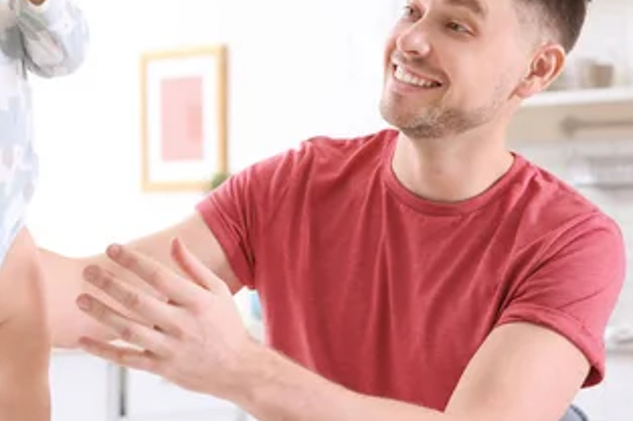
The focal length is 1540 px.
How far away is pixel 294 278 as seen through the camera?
2125mm

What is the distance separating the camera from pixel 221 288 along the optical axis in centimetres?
154

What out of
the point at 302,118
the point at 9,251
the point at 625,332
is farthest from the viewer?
the point at 302,118

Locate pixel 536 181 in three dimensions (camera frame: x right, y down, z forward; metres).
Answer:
(0.29, -0.04, 2.08)

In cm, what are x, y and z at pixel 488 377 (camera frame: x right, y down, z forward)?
(19, 19, 176)

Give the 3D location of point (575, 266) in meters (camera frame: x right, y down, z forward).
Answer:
(0.31, 0.07, 1.90)

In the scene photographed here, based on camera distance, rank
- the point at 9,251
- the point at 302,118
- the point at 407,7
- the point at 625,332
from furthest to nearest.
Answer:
the point at 302,118
the point at 625,332
the point at 407,7
the point at 9,251

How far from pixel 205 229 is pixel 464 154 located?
39 cm

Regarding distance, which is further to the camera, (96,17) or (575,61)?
(96,17)

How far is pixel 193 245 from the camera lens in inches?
85.7

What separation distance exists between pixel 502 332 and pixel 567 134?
9.05ft

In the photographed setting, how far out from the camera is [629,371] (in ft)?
12.6

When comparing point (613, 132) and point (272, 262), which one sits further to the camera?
point (613, 132)

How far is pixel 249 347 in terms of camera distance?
1581 millimetres

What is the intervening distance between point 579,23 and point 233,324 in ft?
3.08

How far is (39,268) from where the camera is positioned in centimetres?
169

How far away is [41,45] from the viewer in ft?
5.18

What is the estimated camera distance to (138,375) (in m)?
3.06

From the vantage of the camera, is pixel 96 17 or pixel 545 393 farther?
pixel 96 17

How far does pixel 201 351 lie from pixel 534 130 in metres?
3.16

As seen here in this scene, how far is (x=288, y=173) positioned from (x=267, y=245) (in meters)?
0.11

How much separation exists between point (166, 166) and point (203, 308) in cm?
392

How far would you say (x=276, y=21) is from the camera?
16.8ft
